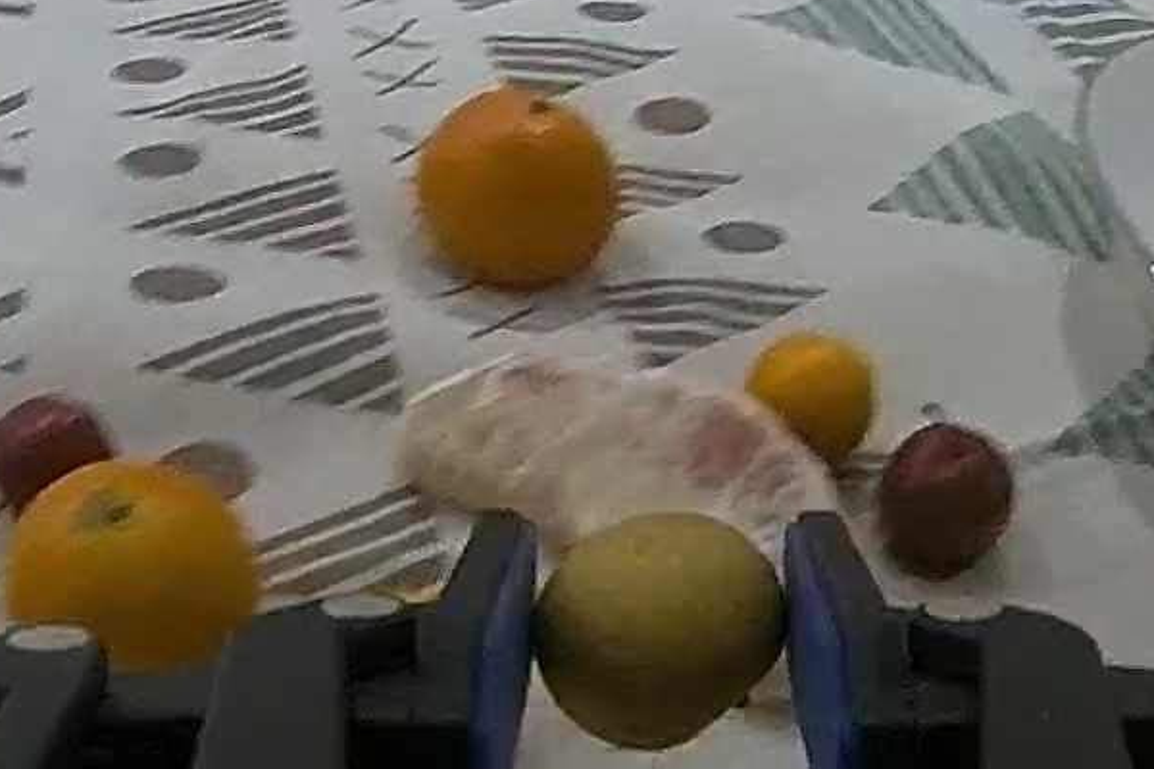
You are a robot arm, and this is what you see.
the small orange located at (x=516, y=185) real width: 43 millimeters
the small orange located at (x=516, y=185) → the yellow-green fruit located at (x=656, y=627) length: 168 millimeters
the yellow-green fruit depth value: 129 millimeters
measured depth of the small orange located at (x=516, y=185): 288 millimeters
